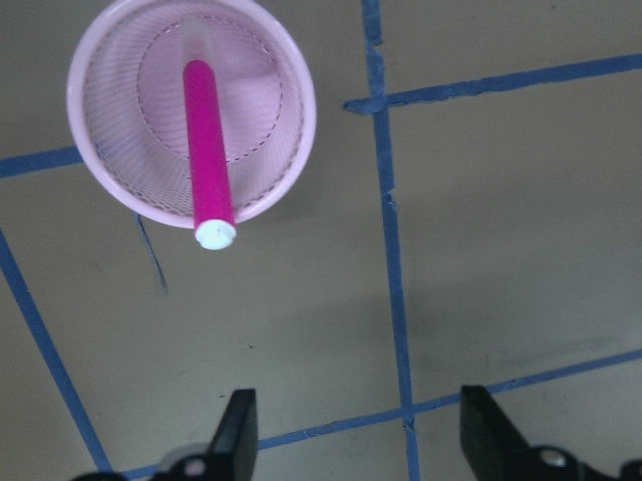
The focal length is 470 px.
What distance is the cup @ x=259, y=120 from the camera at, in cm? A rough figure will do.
27 centimetres

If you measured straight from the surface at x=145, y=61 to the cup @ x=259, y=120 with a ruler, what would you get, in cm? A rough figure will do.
7 centimetres

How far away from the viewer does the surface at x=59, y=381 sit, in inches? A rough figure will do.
13 inches

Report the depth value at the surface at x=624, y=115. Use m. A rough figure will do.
0.31 metres

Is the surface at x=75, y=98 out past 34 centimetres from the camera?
No

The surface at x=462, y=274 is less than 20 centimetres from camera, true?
No

